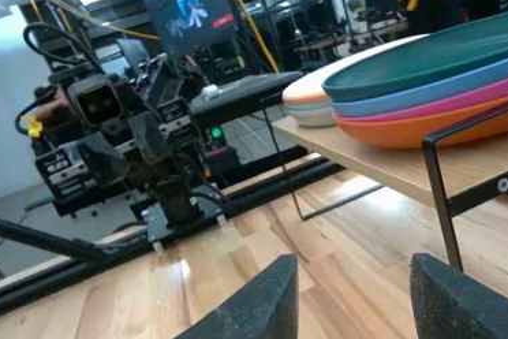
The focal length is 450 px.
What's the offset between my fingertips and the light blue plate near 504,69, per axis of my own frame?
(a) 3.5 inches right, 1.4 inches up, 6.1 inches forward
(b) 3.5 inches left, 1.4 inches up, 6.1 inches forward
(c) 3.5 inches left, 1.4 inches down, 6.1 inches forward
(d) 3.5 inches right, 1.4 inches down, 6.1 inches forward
a
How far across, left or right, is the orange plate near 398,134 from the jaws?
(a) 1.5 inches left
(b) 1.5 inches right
b
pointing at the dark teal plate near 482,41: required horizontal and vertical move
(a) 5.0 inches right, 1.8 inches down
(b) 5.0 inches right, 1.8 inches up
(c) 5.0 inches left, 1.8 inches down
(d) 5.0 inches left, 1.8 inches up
b
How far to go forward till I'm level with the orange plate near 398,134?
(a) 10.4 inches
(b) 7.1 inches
b
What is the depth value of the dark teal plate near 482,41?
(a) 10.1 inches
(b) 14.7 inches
b
